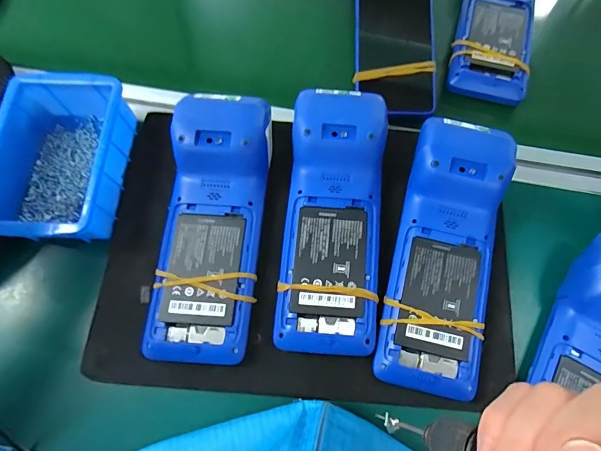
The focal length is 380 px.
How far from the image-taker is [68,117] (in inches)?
16.05

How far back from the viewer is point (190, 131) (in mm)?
328

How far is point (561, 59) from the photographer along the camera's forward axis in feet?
2.14

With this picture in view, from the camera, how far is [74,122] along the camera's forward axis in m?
0.40

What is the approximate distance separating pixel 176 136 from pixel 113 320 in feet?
0.53

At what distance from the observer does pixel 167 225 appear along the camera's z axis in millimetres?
343

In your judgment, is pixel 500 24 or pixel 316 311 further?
pixel 500 24

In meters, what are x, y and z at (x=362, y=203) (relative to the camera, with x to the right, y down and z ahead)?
(0.054, -0.019, 0.329)

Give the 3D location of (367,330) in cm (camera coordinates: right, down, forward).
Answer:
(5.4, 8.3, 30.0)

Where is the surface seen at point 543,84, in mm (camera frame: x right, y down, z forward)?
(463, -268, 692)

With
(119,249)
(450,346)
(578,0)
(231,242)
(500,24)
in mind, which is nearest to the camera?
(450,346)

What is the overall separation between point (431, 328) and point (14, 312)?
355 millimetres

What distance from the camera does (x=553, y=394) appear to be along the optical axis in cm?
13.4

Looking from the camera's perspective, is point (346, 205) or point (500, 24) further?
point (500, 24)

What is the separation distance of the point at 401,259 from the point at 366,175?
7.8 cm

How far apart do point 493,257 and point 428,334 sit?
0.09 m

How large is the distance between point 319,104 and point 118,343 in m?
0.26

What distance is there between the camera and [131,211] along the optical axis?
37.3 cm

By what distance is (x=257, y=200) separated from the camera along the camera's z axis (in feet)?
1.12

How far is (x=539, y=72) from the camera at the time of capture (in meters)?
0.69

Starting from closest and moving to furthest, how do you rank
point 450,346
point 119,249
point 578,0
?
1. point 450,346
2. point 119,249
3. point 578,0

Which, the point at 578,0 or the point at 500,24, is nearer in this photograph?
the point at 500,24

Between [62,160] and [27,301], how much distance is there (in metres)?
0.13
